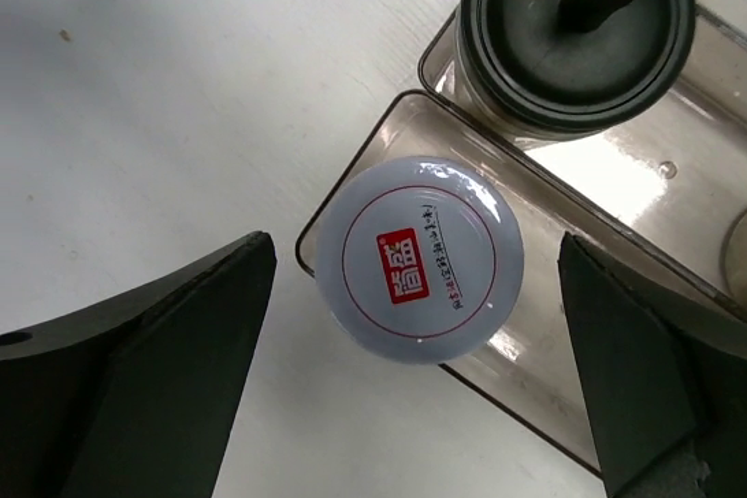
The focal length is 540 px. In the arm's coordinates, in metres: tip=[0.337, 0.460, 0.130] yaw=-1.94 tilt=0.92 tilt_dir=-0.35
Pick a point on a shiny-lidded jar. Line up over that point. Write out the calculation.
Shiny-lidded jar: at (576, 18)
Spot straight below the gripper: (416, 246)
Offset right in the picture ≈ 0.039 m
Offset up in the picture ≈ 0.056 m
Picture right, in the arm's axes = (cos(yaw), sin(yaw)) = (cos(-1.94), sin(-1.94)) = (-0.361, -0.933)
Picture up, in the arm's axes = (-sin(yaw), cos(yaw)) = (0.933, -0.361)
Move = offset right × picture right + offset up × picture up = 0.039 × (-0.361, -0.933) + 0.056 × (0.933, -0.361) = (0.038, -0.057) m
Target = tip + move = (0.337, 0.460) + (0.038, -0.057) = (0.375, 0.403) m
Length of the move = √(0.038² + (-0.057)²) = 0.069 m
Lined up before moving (within 0.02 m)? 0.069 ≥ 0.02, so no
